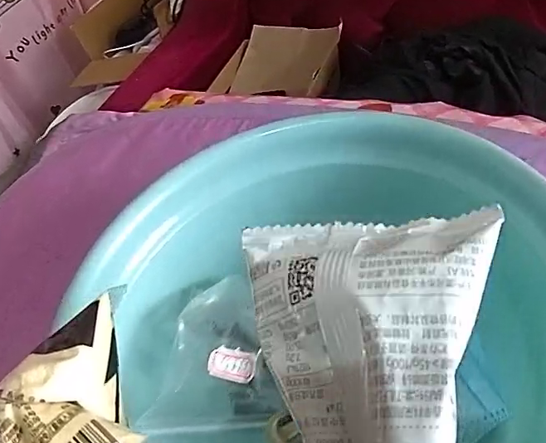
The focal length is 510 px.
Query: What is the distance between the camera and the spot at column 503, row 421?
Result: Roughly 9.1 in from the viewpoint.
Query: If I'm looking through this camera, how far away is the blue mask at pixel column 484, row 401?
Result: Close to 9.6 in.
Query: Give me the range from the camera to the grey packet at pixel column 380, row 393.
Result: Maybe 3.9 in.
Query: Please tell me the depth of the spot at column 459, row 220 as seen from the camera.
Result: That's 5.1 in.
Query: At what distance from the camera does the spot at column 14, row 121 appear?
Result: I'd estimate 52.3 in.
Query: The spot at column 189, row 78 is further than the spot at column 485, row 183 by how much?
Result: About 29.2 in further away.
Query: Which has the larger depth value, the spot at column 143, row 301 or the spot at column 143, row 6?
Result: The spot at column 143, row 6, it's more distant.
